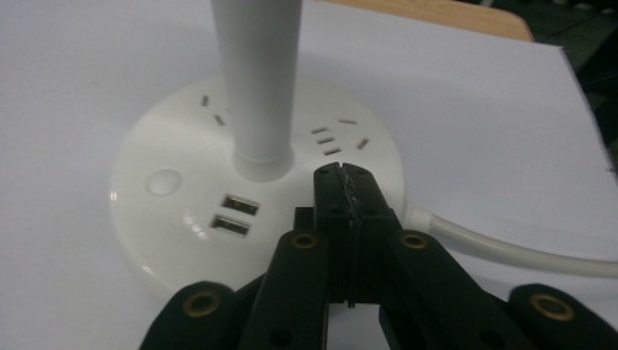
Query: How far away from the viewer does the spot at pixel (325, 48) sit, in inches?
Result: 9.0 inches
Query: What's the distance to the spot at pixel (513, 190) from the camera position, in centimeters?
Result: 17.1 centimeters
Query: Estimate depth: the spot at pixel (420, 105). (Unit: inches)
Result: 8.0 inches
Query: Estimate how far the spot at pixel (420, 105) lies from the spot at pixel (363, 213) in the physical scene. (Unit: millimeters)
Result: 151 millimeters
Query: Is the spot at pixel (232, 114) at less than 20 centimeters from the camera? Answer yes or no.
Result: Yes
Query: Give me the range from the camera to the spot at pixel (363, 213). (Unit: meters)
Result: 0.076 meters
